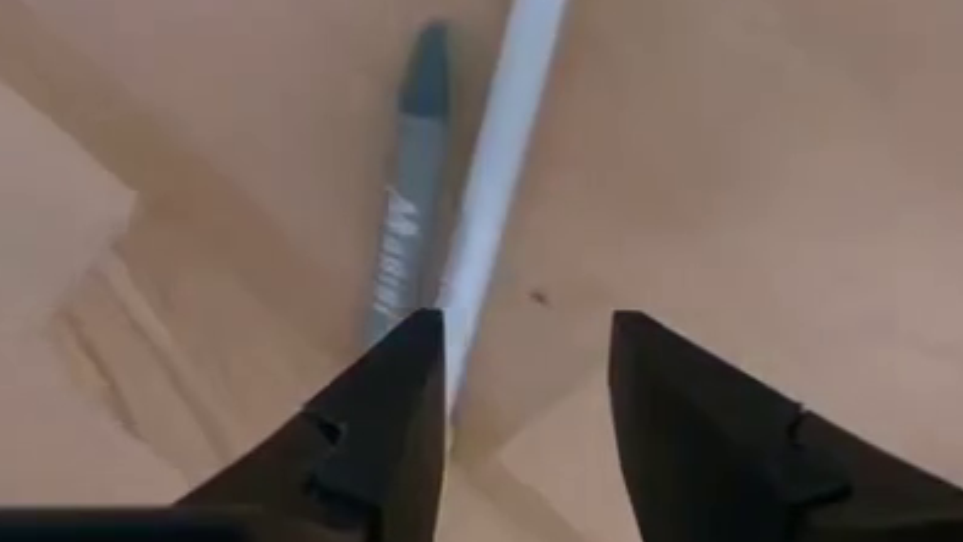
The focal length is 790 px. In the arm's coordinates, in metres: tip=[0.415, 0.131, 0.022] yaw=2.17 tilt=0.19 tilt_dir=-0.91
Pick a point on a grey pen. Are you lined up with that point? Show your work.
Grey pen: pixel (402, 225)
Going straight down, the gripper lands at: (552, 262)
Error right in the picture ~ -0.025 m
Error up in the picture ~ 0.005 m
Picture right, in the arm's axes = (cos(yaw), sin(yaw)) = (cos(2.17), sin(2.17)) = (-0.564, 0.826)
Picture up, in the arm's axes = (-sin(yaw), cos(yaw)) = (-0.826, -0.564)
Move = error right * picture right + error up * picture up = -0.025 * (-0.564, 0.826) + 0.005 * (-0.826, -0.564) = (0.010, -0.023) m
Goal = tip + move = (0.415, 0.131) + (0.010, -0.023) = (0.425, 0.108) m
Length of the move = sqrt(0.010**2 + (-0.023)**2) = 0.025 m
Lined up (within 0.02 m)? 0.025 >= 0.02, so no
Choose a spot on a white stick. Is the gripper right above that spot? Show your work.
White stick: pixel (526, 52)
Going straight down, the gripper lands at: (552, 262)
Error right in the picture ~ -0.006 m
Error up in the picture ~ 0.036 m
Picture right, in the arm's axes = (cos(yaw), sin(yaw)) = (cos(2.17), sin(2.17)) = (-0.564, 0.826)
Picture up, in the arm's axes = (-sin(yaw), cos(yaw)) = (-0.826, -0.564)
Move = error right * picture right + error up * picture up = -0.006 * (-0.564, 0.826) + 0.036 * (-0.826, -0.564) = (-0.026, -0.025) m
Goal = tip + move = (0.415, 0.131) + (-0.026, -0.025) = (0.389, 0.106) m
Length of the move = sqrt((-0.026)**2 + (-0.025)**2) = 0.036 m
Lined up (within 0.02 m)? 0.036 >= 0.02, so no
